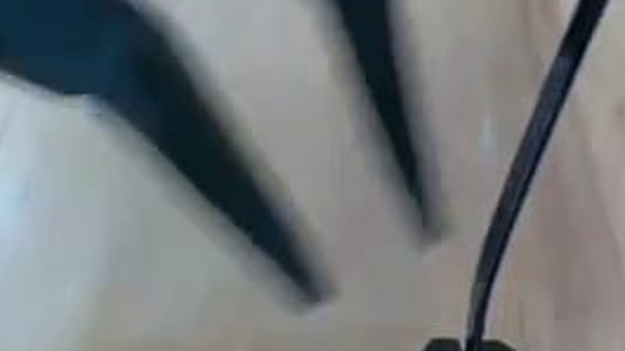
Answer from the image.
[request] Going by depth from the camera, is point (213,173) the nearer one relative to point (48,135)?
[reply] yep
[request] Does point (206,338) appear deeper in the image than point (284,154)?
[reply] nope
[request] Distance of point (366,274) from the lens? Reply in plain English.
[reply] Somewhere near 173mm.
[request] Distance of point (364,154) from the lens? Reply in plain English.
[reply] It's 198mm away.
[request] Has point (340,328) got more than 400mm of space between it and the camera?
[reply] nope
